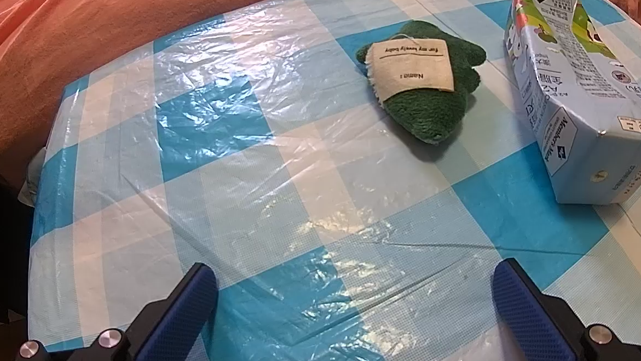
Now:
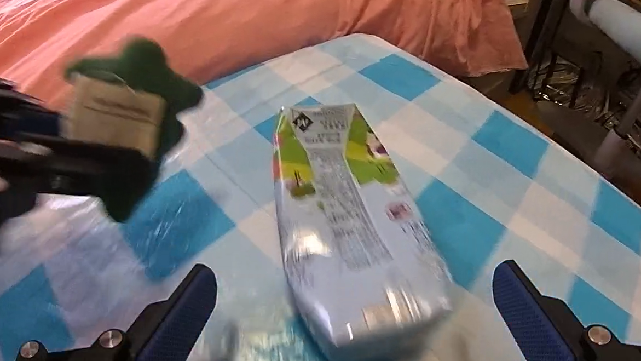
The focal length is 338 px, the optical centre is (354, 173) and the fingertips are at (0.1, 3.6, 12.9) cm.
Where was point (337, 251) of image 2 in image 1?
[581, 85]
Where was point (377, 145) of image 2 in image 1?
[594, 33]
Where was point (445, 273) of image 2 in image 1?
out of view
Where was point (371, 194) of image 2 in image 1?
[598, 60]
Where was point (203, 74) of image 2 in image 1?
out of view
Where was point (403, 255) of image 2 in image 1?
[632, 100]
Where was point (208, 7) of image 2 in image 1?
out of view
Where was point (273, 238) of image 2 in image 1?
[505, 86]
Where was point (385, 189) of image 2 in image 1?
[608, 60]
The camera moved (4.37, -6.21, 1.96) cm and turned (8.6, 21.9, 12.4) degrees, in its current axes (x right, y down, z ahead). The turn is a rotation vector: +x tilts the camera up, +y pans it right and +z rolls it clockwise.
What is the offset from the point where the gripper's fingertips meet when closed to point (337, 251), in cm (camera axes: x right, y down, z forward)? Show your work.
Same point in image 1: (581, 85)
Lens distortion: too large to triangulate
Depth by eye ≈ 12.7 cm
Right of the camera = (x − centre x) × depth / focal length = (337 − 354) × 12.7 / 338 = -0.6 cm
Down from the camera = (y − centre y) × depth / focal length = (251 − 173) × 12.7 / 338 = 2.9 cm
From the fingertips = (right, down, depth) − fingertips = (-0.6, 2.9, 12.7) − (0.1, 3.6, 12.9) = (-0.7, -0.7, -0.2) cm
Between the fingers? yes
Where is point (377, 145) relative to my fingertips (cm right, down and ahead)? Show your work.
Same point in image 1: (594, 33)
Lens distortion: too large to triangulate
Depth by eye ≈ 17.9 cm
Right of the camera = (x − centre x) × depth / focal length = (377 − 354) × 17.9 / 338 = 1.2 cm
Down from the camera = (y − centre y) × depth / focal length = (145 − 173) × 17.9 / 338 = -1.5 cm
From the fingertips = (right, down, depth) − fingertips = (1.2, -1.5, 17.9) − (0.1, 3.6, 12.9) = (1.1, -5.1, 5.0) cm
Between the fingers? no
